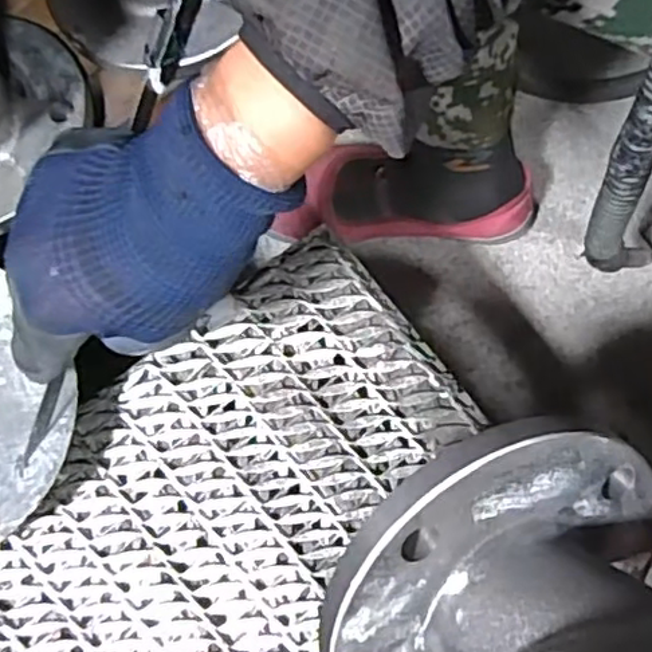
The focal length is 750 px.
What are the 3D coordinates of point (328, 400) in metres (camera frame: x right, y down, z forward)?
(0.003, 0.044, 0.440)

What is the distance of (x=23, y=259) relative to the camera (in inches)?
11.95

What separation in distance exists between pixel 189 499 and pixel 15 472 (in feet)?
0.299

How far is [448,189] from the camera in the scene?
1.819 feet

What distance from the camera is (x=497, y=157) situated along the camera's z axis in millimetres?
534

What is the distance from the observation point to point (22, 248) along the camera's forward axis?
30.5 centimetres

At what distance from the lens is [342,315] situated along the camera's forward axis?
442 millimetres

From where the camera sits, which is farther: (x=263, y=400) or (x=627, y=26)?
(x=263, y=400)

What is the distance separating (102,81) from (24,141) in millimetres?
77

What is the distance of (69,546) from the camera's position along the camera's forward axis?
437 millimetres

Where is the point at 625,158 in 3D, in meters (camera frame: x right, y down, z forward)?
(0.142, -0.079, 0.342)

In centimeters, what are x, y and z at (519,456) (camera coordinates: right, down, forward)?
(8.0, 5.4, 30.1)

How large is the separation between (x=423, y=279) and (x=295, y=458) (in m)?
0.268

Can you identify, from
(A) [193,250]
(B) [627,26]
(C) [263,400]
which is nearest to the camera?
(A) [193,250]

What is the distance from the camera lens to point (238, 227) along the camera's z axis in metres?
0.292

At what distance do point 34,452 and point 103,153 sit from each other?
0.173 m

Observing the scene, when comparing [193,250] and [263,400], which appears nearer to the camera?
[193,250]

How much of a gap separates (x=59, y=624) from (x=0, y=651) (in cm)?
3.4

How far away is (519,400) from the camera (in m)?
0.624

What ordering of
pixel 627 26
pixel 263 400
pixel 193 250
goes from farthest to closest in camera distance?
pixel 263 400 → pixel 627 26 → pixel 193 250

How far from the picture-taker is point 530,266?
2.120 ft

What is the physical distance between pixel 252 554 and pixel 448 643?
14.4 cm
